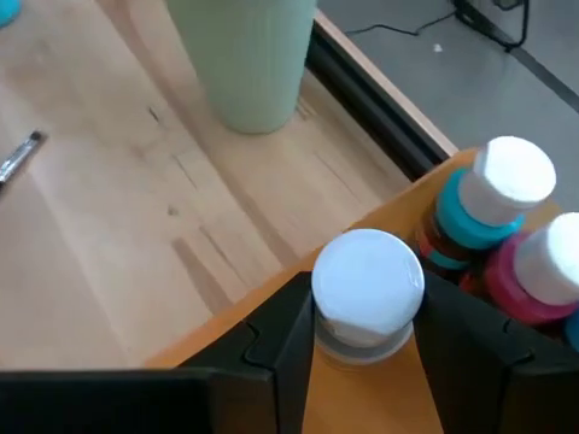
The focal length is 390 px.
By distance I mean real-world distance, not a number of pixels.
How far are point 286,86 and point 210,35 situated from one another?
54mm

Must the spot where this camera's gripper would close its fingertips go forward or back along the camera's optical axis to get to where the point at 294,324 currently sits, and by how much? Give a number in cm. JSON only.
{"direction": "back", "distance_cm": 3.3}

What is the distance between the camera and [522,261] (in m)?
0.13

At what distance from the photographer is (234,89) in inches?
8.48

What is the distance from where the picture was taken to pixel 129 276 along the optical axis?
0.21 m

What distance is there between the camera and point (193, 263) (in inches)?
8.60

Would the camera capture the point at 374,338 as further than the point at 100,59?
No

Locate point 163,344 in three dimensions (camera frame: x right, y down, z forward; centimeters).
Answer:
(-6.1, 6.3, 20.0)

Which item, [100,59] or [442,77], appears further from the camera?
[442,77]

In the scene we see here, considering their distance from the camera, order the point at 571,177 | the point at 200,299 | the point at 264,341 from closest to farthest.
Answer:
the point at 264,341 → the point at 200,299 → the point at 571,177

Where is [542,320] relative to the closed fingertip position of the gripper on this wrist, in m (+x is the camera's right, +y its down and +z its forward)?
(0.071, 0.020, 0.028)

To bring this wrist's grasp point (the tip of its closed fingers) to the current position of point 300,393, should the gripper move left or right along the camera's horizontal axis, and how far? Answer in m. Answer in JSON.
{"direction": "left", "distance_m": 0.020}

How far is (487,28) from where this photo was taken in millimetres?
1419

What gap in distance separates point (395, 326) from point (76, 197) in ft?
0.69

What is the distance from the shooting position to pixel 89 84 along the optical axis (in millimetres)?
271

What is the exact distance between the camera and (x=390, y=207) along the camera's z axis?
17.0 centimetres

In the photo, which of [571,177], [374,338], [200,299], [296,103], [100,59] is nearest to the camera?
[374,338]

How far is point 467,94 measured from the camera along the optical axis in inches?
50.93

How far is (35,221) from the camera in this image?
0.751 ft

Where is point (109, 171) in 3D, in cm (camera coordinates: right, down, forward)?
(-10.5, -2.7, 24.3)

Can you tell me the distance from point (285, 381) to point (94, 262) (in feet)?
0.60

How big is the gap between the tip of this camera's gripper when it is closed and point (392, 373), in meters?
0.11

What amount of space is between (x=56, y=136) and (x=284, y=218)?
0.487 ft

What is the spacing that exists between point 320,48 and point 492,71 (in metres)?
1.35

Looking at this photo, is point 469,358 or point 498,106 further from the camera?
point 498,106

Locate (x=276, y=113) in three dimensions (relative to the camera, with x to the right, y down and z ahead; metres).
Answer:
(-0.007, -0.063, 0.241)

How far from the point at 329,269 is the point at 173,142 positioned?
0.19 meters
